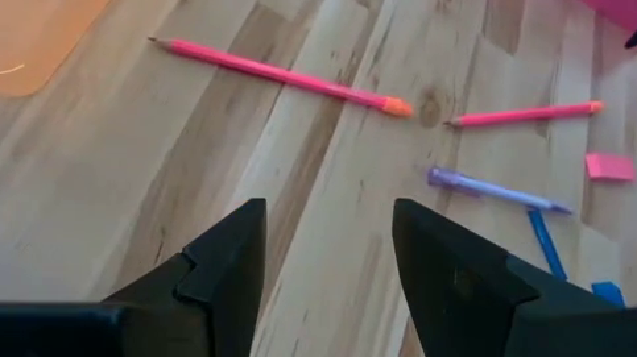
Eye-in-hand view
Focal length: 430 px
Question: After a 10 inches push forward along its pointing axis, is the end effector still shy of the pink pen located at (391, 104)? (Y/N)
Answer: N

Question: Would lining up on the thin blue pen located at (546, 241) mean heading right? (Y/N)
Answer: Y

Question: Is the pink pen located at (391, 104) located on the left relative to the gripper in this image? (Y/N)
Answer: N

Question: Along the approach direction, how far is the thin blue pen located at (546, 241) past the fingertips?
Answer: Approximately 0.180 meters

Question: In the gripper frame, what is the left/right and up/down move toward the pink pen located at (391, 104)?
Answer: 0.055 meters to the right / 0.021 meters down

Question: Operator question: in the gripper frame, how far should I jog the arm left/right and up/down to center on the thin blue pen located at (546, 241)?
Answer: 0.176 meters to the right / 0.122 meters down

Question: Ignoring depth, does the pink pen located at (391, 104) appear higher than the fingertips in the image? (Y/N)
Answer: Y

